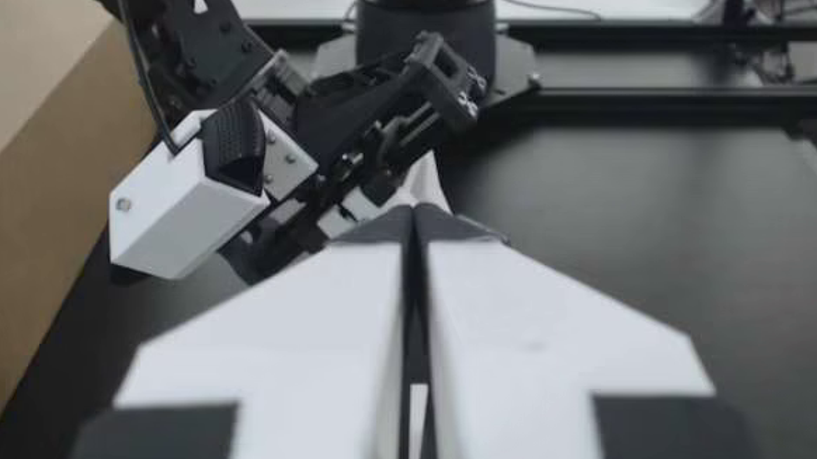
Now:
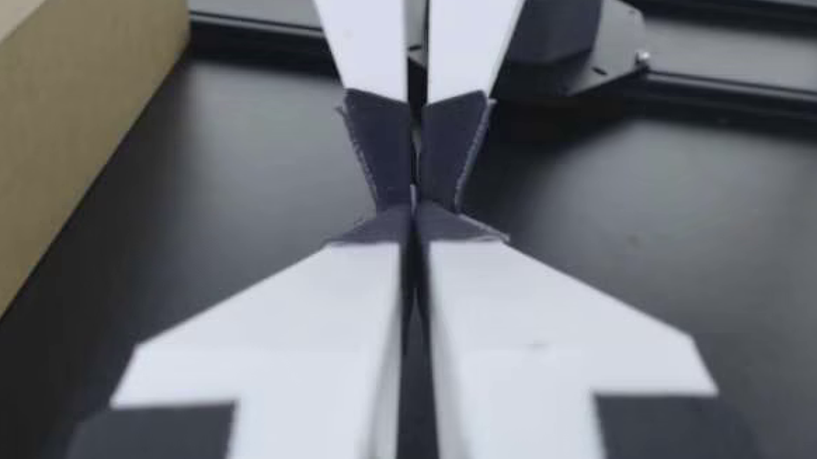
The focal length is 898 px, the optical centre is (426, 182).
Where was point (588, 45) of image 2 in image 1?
[490, 74]
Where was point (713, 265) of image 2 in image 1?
[605, 221]
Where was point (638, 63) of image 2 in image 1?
[530, 83]
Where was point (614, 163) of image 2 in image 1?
[521, 161]
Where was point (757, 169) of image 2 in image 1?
[635, 150]
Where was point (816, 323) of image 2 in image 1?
[685, 249]
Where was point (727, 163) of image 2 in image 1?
[611, 149]
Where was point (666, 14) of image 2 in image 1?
[555, 47]
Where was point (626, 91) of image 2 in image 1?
[526, 108]
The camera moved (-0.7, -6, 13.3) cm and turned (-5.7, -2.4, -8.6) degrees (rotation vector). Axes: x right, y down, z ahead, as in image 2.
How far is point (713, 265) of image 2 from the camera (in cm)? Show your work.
Same point in image 1: (605, 221)
Lens distortion: small
Without the rotation = (605, 221) rotated by (5.7, 2.4, 8.6) degrees = (643, 161)
Shift in y = 161 - 265 = -104 px
Pixels from centre = 161 - 182 = -21 px
Depth = (focal length · move down - pixels from centre · move ahead) / shift = (898 · (-6) - (-21) · 13.3) / (-104) = (-5388 - (-279.3)) / (-104) = -5108.7 / (-104) = 49.1 cm
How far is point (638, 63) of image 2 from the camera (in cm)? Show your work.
Same point in image 1: (530, 83)
Lens distortion: small
Without the rotation = (530, 83) rotated by (5.7, 2.4, 8.6) degrees = (591, 11)
Shift in y = 11 - 63 = -52 px
Pixels from centre = 11 - 182 = -171 px
Depth = (focal length · move down - pixels from centre · move ahead) / shift = (898 · (-6) - (-171) · 13.3) / (-52) = (-5388 - (-2274.3)) / (-52) = -3113.7 / (-52) = 59.9 cm
